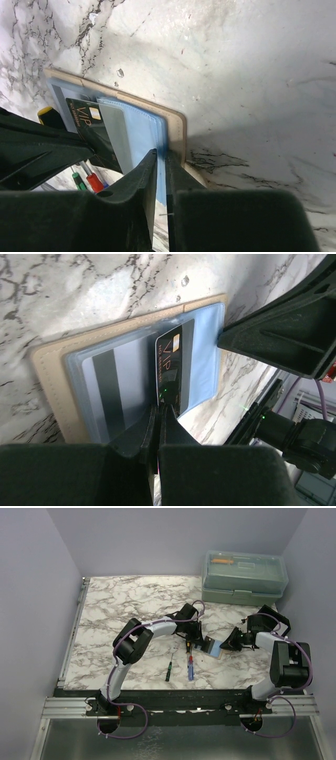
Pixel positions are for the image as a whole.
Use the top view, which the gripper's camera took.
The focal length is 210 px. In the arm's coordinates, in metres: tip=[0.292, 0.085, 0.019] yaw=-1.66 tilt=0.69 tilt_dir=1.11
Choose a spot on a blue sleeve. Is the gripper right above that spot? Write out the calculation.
Blue sleeve: at (141, 131)
Going straight down, the gripper lands at: (163, 153)
Offset right in the picture ≈ -0.020 m
Offset up in the picture ≈ 0.010 m
Picture right, in the arm's axes = (cos(yaw), sin(yaw)) = (cos(-1.66), sin(-1.66)) = (-0.089, -0.996)
Picture up, in the arm's axes = (-sin(yaw), cos(yaw)) = (0.996, -0.089)
Move = offset right × picture right + offset up × picture up = -0.020 × (-0.089, -0.996) + 0.010 × (0.996, -0.089) = (0.012, 0.019) m
New position = tip + move = (0.292, 0.085) + (0.012, 0.019) = (0.304, 0.104) m
Distance to move = √(0.012² + 0.019²) = 0.022 m
Lined up (within 0.02 m)? 0.022 ≥ 0.02, so no
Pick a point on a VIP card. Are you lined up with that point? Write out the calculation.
VIP card: at (84, 113)
Going straight down, the gripper lands at: (163, 153)
Offset right in the picture ≈ -0.076 m
Offset up in the picture ≈ 0.011 m
Picture right, in the arm's axes = (cos(yaw), sin(yaw)) = (cos(-1.66), sin(-1.66)) = (-0.089, -0.996)
Picture up, in the arm's axes = (-sin(yaw), cos(yaw)) = (0.996, -0.089)
Move = offset right × picture right + offset up × picture up = -0.076 × (-0.089, -0.996) + 0.011 × (0.996, -0.089) = (0.018, 0.075) m
New position = tip + move = (0.292, 0.085) + (0.018, 0.075) = (0.310, 0.160) m
Distance to move = √(0.018² + 0.075²) = 0.077 m
Lined up (within 0.02 m)? 0.077 ≥ 0.02, so no
